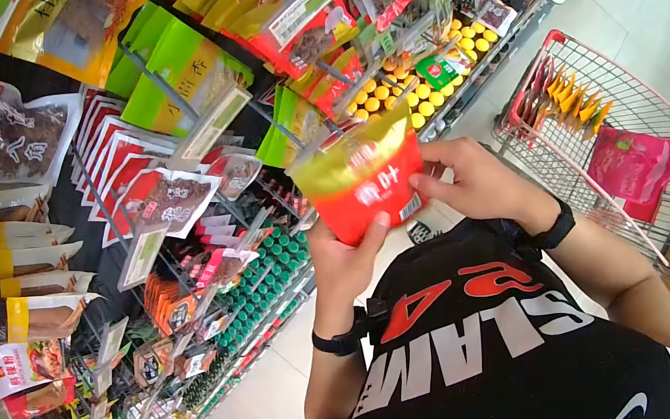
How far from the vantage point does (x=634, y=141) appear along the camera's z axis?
1.981 ft

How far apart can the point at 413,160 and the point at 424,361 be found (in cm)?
20.8

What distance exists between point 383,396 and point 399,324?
4.31 inches

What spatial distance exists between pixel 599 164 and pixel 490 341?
90.8 cm

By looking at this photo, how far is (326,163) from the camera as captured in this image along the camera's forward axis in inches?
11.18

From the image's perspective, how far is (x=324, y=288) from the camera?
344 mm

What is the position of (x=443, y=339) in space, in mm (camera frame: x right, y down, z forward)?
(106, 130, 275)

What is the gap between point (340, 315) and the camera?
0.350 metres

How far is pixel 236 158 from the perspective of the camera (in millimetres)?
633

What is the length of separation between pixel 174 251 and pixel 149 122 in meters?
0.375

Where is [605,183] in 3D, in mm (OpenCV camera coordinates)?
(846, -93, 693)

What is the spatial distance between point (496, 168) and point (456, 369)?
19.5 centimetres

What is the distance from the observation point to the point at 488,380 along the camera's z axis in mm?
191

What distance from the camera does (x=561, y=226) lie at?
0.857 feet

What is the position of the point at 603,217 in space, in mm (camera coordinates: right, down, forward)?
(842, 17, 701)

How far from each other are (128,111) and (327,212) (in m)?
0.299

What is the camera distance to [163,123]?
14.56 inches

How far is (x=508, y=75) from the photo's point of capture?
3.848 feet
